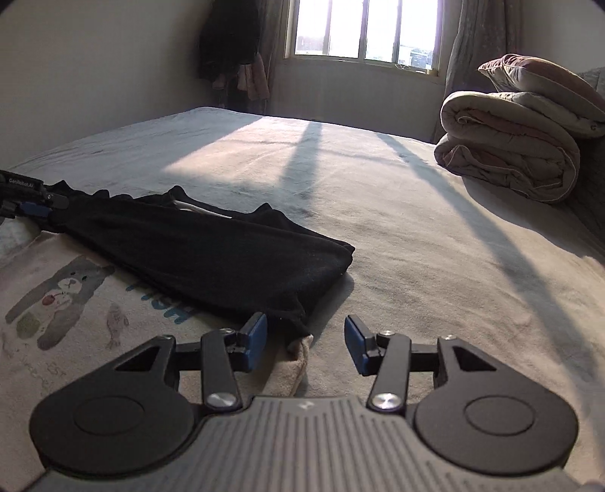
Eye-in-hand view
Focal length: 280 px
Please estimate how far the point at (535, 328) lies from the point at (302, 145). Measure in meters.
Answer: roughly 0.721 meters
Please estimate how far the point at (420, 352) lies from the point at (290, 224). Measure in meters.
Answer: roughly 0.253 meters
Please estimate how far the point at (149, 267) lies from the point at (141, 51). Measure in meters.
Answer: roughly 2.216 meters
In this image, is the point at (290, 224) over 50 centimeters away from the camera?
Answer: nope
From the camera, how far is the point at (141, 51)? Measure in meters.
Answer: roughly 1.442 meters
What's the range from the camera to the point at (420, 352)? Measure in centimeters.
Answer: roughly 8.6 centimeters
